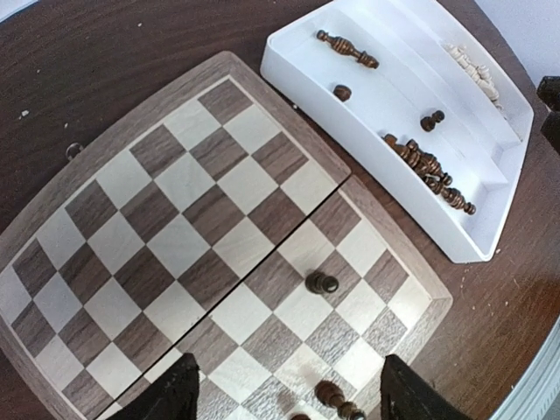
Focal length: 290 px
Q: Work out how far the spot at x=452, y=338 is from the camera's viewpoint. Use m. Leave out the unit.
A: 0.245
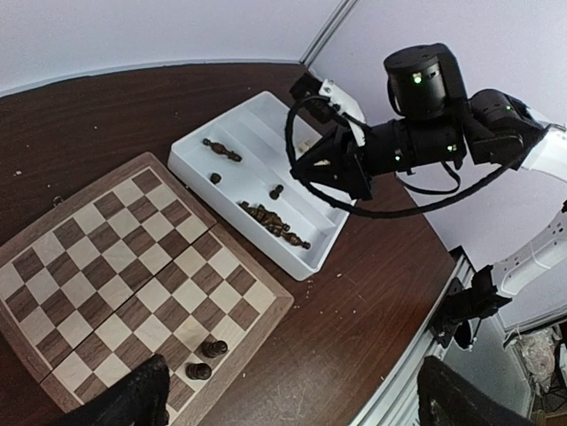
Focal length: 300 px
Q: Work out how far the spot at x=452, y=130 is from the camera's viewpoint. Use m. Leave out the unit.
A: 0.263
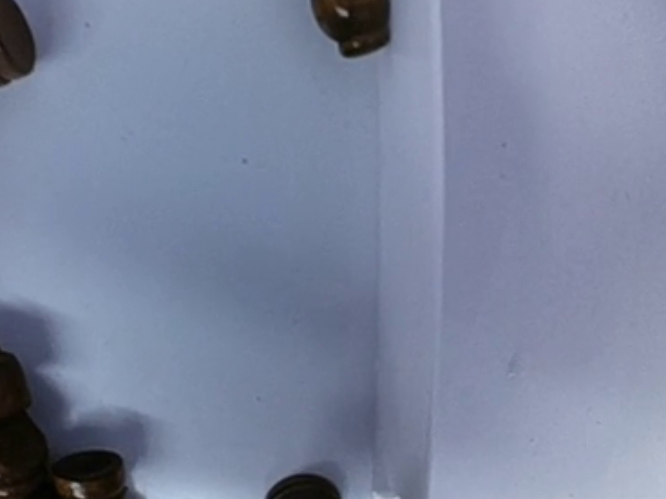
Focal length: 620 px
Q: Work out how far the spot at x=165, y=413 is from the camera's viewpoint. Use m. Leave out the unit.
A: 0.109
